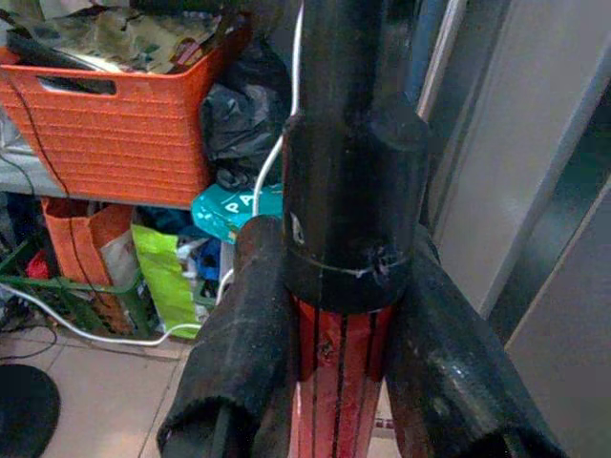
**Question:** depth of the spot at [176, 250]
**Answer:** 69.1 centimetres

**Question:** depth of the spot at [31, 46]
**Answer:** 51.9 centimetres

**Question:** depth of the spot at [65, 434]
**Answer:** 76.3 centimetres

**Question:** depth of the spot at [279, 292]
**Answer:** 6.6 centimetres

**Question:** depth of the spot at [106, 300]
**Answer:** 77.1 centimetres

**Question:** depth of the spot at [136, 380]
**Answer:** 84.0 centimetres

